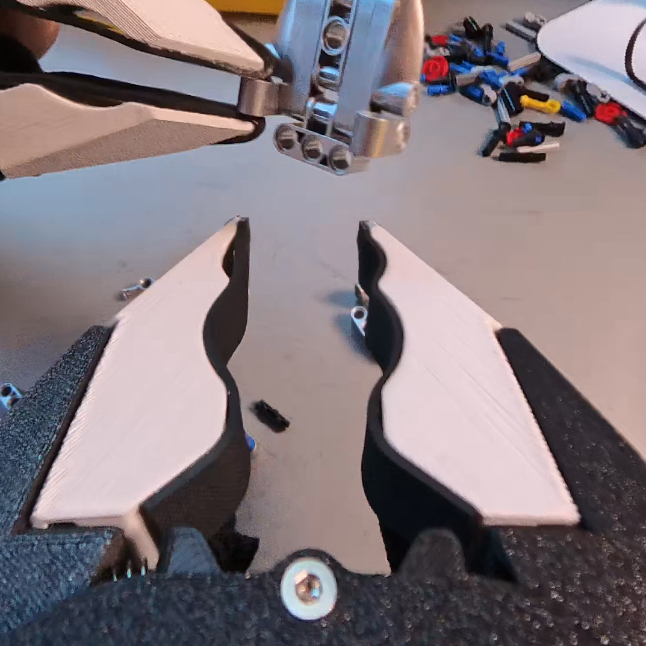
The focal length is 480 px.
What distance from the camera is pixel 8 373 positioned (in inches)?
8.82

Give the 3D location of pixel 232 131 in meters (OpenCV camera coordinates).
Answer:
(-0.022, -0.047, 0.111)

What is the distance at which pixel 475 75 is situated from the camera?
0.284 meters

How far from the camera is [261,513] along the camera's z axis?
0.192 m

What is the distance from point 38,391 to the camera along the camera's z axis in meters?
0.080

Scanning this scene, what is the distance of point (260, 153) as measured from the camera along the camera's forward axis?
28.0cm

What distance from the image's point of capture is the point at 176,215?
26.3 cm

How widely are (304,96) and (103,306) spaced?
17.3 cm

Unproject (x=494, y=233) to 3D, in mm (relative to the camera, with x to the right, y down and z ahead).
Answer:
(86, -48, 244)

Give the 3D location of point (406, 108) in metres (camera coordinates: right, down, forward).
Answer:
(0.017, -0.046, 0.098)

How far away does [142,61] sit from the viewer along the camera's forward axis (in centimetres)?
33.0

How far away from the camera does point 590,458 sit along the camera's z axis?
7.4cm

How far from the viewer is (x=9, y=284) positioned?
0.247 metres
